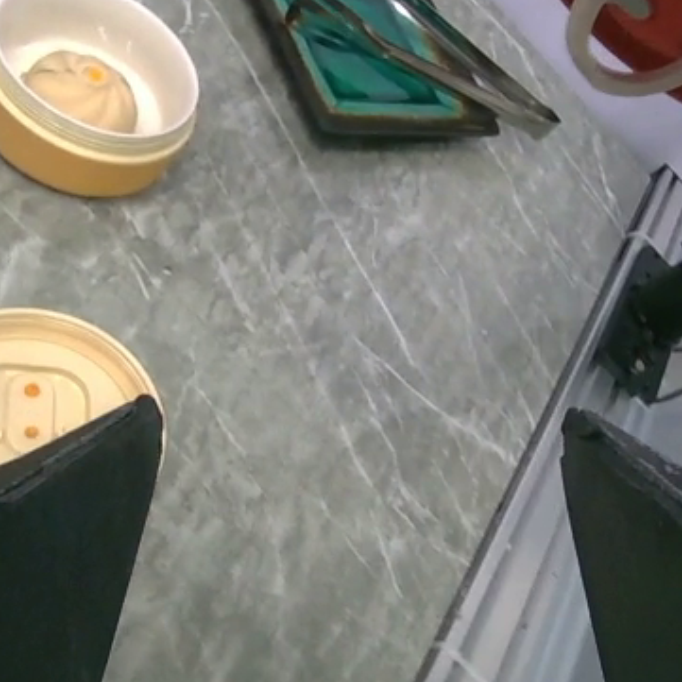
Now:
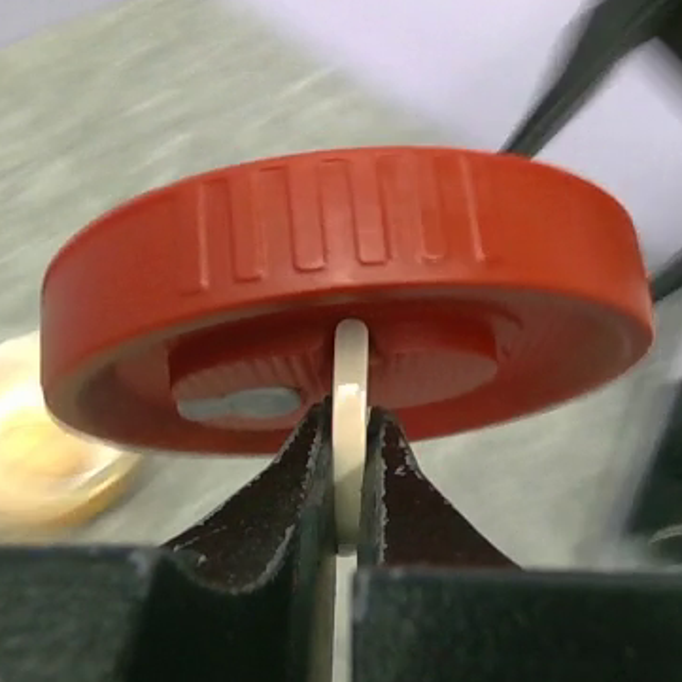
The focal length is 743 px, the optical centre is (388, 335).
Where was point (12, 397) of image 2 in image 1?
[49, 43]
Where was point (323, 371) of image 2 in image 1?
moved
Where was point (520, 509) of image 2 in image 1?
[513, 316]
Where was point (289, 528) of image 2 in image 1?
on the gripper
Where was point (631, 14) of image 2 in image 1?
moved
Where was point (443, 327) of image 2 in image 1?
moved
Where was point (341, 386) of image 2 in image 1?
moved
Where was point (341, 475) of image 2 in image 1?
moved
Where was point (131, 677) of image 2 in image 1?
on the gripper
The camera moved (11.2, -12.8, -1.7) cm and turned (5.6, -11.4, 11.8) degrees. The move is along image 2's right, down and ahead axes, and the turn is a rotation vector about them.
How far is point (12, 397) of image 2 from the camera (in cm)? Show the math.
Match in image 1: (49, 43)
Lens distortion: small
Without the rotation = (49, 43) rotated by (-5.6, 11.4, -11.8) degrees = (181, 194)
Shift in y = 194 - 397 = -203 px
Pixels from centre = 194 - 335 = -141 px
Depth = (focal length * move down - pixels from centre * move ahead) / shift = (743 * (-12.8) - (-141) * (-1.7)) / (-203) = (-9510.4 - 239.7) / (-203) = -9750.1 / (-203) = 48.0 cm
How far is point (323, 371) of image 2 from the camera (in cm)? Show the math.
Match in image 1: it moved, so can't triangulate
Depth by eye: about 14.1 cm
